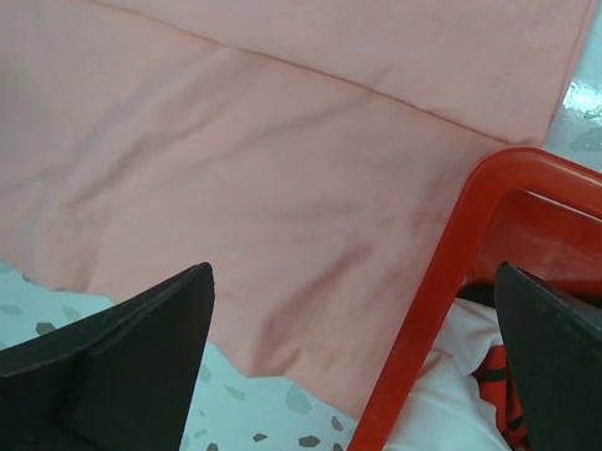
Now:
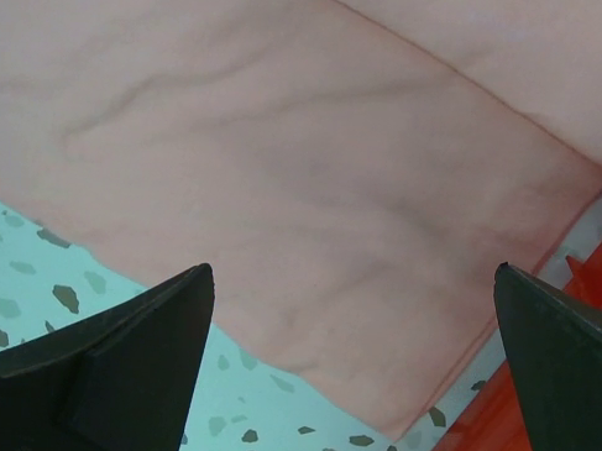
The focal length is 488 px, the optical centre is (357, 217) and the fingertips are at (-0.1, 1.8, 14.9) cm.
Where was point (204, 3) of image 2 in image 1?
[173, 77]
